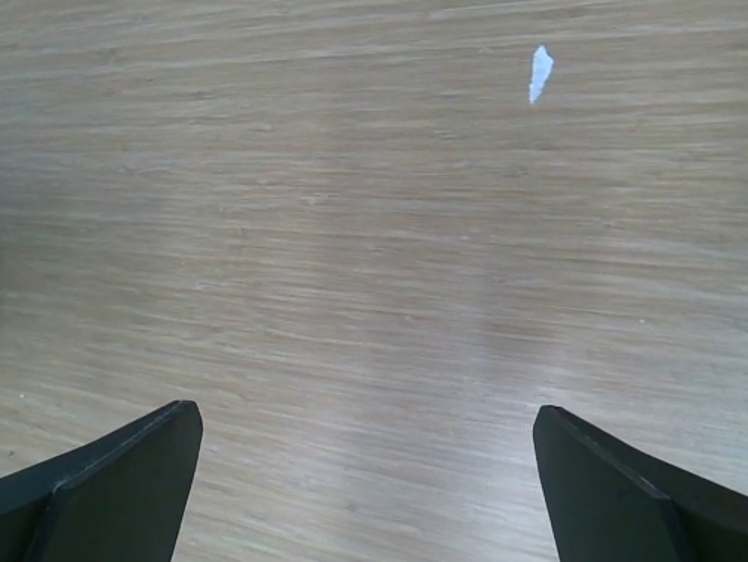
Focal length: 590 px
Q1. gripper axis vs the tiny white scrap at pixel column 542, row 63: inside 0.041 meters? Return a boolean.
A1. False

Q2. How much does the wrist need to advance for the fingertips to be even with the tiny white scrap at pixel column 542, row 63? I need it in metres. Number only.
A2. 0.235

